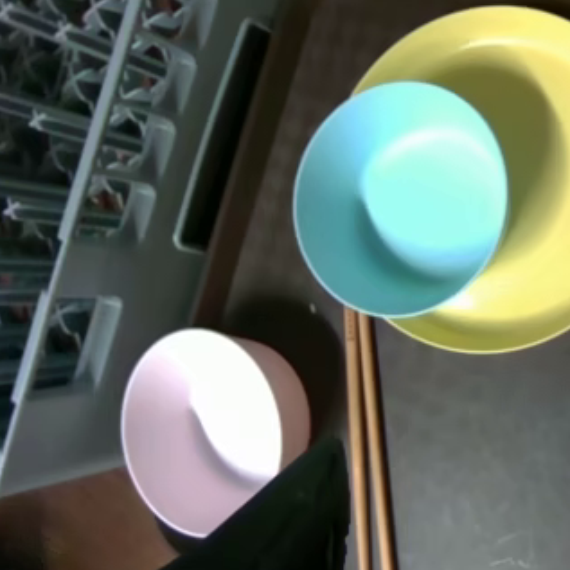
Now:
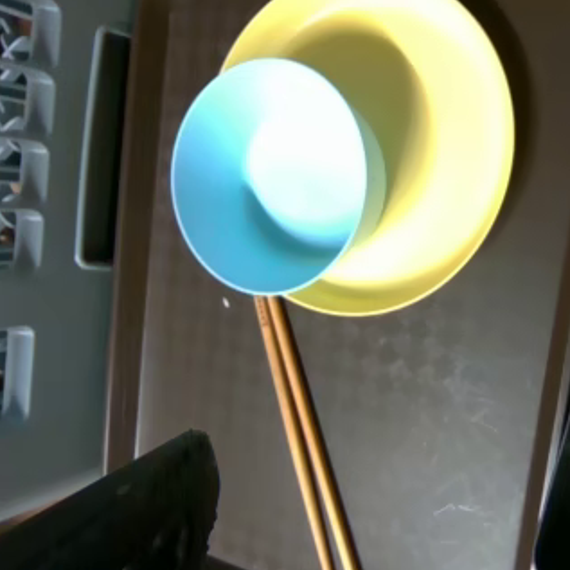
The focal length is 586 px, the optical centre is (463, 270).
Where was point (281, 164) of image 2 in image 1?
[400, 183]
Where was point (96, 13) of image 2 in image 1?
[246, 5]
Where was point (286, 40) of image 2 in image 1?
[431, 64]
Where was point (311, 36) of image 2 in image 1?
[457, 65]
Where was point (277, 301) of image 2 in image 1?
[368, 318]
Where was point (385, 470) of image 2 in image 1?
[447, 510]
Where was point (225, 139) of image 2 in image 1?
[354, 151]
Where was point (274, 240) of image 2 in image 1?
[380, 259]
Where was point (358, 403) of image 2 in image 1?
[432, 437]
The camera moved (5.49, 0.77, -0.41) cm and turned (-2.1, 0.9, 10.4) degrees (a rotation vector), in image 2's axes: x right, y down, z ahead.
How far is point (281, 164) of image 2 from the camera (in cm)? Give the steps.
In image 1: (400, 183)
Lens distortion: small
Corrected for the turn = (400, 183) rotated by (2.1, -0.9, -10.4) degrees = (374, 175)
Disparity in x = 374 - 281 = 93 px
Pixels from centre = 374 - 463 = -89 px
Depth = (focal length * move right - pixels from centre * move ahead) / disparity = (586 * 5.49 - (-89) * (-0.41)) / 93 = (3217.14 - 36.49) / 93 = 3180.65 / 93 = 34.2 cm
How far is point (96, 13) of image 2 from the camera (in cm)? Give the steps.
In image 1: (246, 5)
Lens distortion: too large to triangulate
Depth by eye: about 34.3 cm
